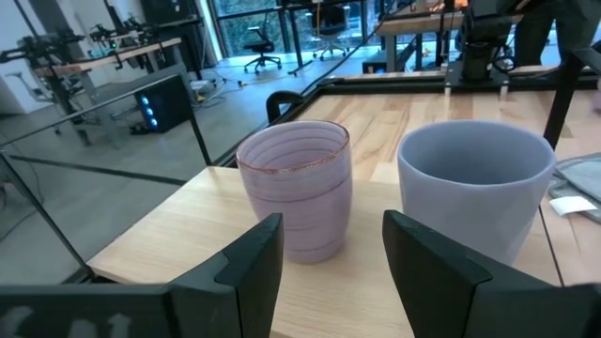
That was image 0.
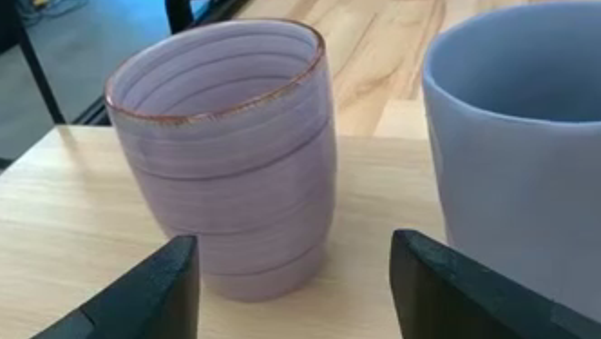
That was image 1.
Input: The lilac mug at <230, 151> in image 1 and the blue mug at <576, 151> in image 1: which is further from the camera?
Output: The lilac mug sits farther back.
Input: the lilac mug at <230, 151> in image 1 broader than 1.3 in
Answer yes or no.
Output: Yes.
